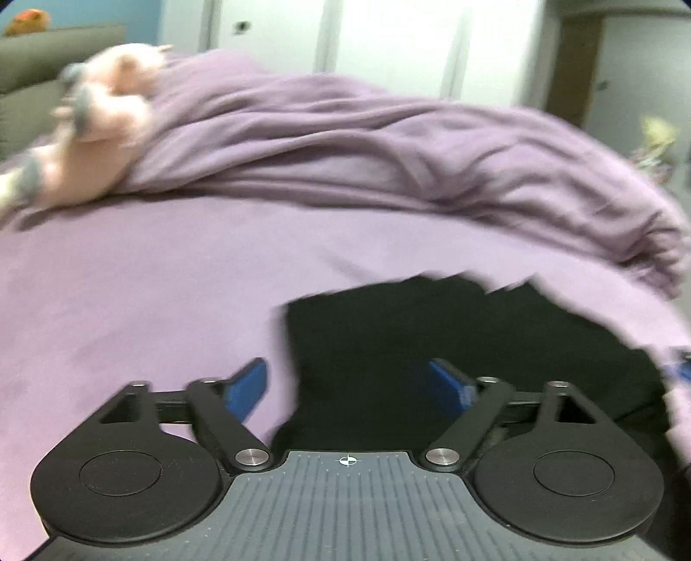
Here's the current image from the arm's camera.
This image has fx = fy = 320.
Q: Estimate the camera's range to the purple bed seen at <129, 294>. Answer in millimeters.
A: 305 mm.
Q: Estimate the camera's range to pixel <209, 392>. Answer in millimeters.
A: 87 mm.
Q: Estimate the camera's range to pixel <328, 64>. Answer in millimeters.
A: 1643 mm.
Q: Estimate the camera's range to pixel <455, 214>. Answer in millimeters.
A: 555 mm.
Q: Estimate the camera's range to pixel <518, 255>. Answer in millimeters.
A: 477 mm.
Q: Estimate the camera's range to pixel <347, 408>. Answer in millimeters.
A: 222 mm.
